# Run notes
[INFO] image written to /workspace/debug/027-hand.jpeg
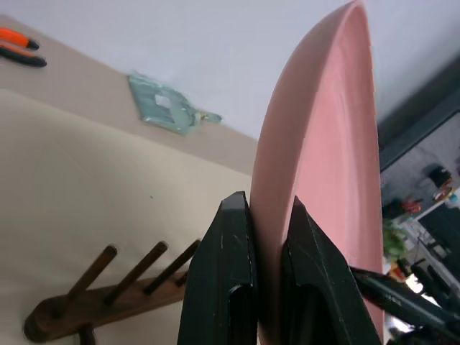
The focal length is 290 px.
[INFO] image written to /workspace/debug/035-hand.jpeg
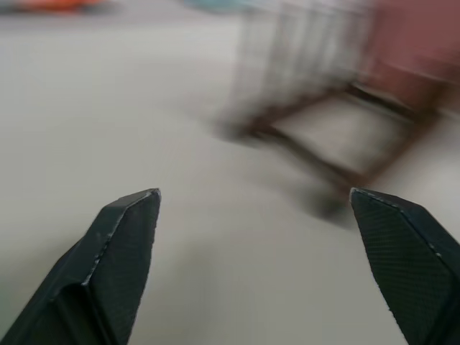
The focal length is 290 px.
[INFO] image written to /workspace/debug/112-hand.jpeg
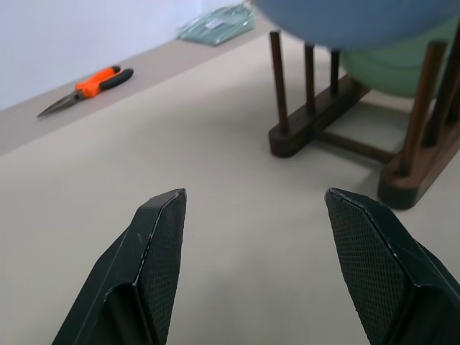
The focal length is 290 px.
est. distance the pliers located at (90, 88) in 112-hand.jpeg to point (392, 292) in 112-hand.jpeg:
18.5 in
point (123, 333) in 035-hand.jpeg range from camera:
2.7 in
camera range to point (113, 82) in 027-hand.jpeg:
19.6 in
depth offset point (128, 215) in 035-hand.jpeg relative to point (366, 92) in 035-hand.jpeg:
-9.6 in
